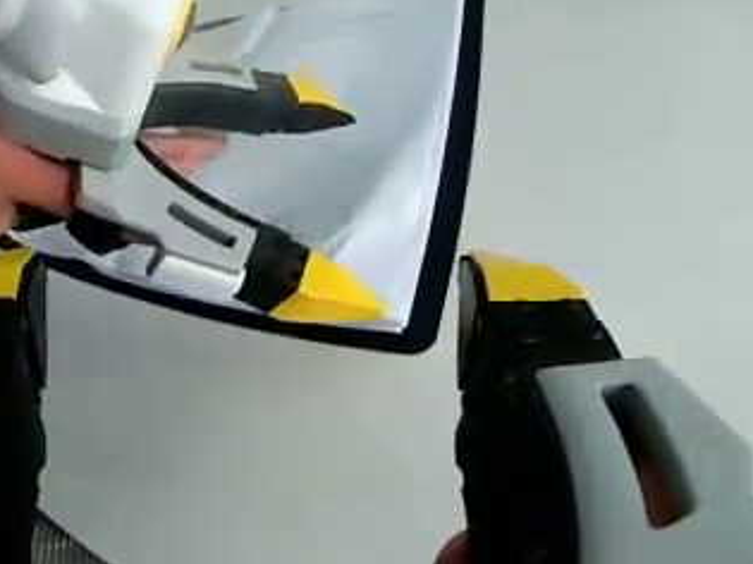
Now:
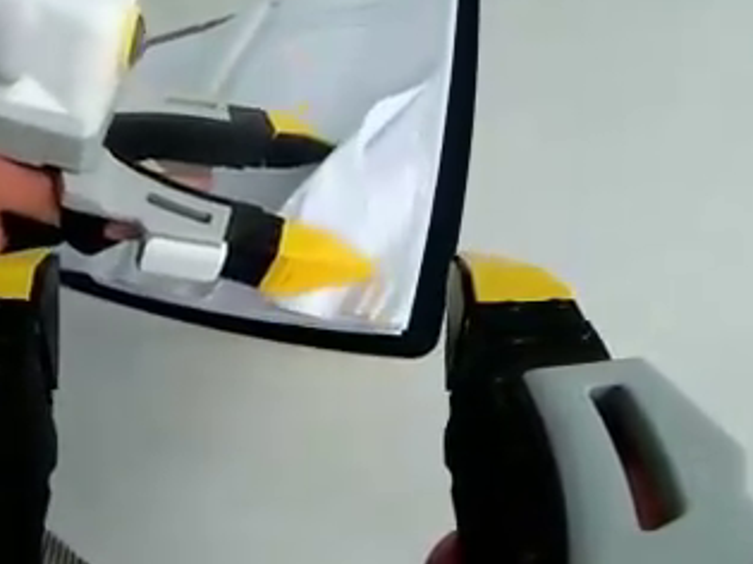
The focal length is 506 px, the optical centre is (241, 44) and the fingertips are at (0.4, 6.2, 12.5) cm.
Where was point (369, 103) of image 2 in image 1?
[374, 112]
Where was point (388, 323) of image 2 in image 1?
[389, 321]
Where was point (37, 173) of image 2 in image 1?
[56, 165]
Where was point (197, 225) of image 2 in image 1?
[219, 249]
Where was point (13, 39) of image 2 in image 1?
[49, 21]
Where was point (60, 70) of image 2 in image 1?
[101, 58]
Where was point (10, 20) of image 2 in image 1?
out of view
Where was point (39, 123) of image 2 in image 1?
[69, 118]
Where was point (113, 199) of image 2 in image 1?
[132, 205]
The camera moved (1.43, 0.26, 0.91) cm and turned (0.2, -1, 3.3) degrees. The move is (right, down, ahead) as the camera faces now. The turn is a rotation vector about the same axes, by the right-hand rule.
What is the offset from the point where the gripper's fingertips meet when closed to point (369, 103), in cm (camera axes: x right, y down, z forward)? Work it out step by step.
In image 1: (374, 112)
Lens distortion: too large to triangulate
Depth by eye ≈ 29.8 cm
Right of the camera ≈ 7.8 cm
Down from the camera ≈ 3.6 cm
Offset = (right, down, depth) − fingertips = (7.8, 3.6, 29.8) − (0.4, 6.2, 12.5) = (7.4, -2.6, 17.3) cm
Would the fingertips close on that exact spot? no
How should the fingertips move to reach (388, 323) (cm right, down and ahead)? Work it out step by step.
In image 1: (389, 321)
Lens distortion: too large to triangulate
Depth by eye ≈ 18.1 cm
Right of the camera ≈ 6.1 cm
Down from the camera ≈ 11.6 cm
Offset = (right, down, depth) − fingertips = (6.1, 11.6, 18.1) − (0.4, 6.2, 12.5) = (5.7, 5.4, 5.6) cm
Would the fingertips close on that exact spot? no
